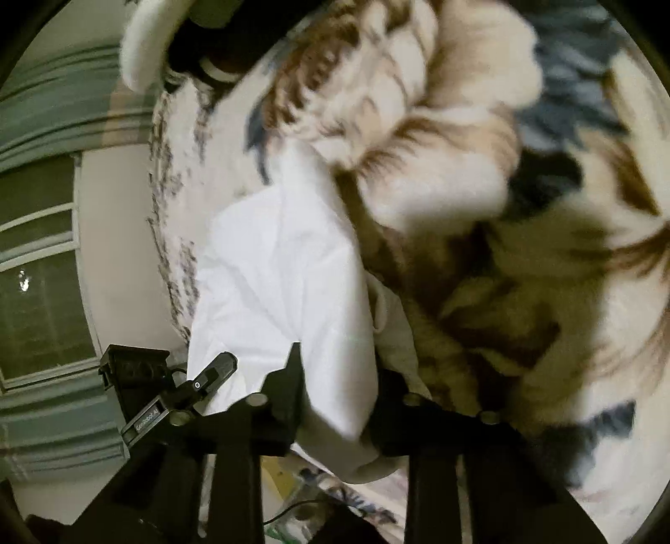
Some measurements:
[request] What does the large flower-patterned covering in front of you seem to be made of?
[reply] It seems to be made of soft, plush fabric.
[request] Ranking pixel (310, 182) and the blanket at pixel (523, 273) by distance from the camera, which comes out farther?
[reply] I'd go with pixel (310, 182).
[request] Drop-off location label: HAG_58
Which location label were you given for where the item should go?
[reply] HAG_58
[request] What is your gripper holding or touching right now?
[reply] The gripper is holding a piece of white cloth between its jaws.
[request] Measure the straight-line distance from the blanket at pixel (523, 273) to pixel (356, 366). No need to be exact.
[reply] roughly 66 mm
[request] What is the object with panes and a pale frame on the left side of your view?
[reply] A window
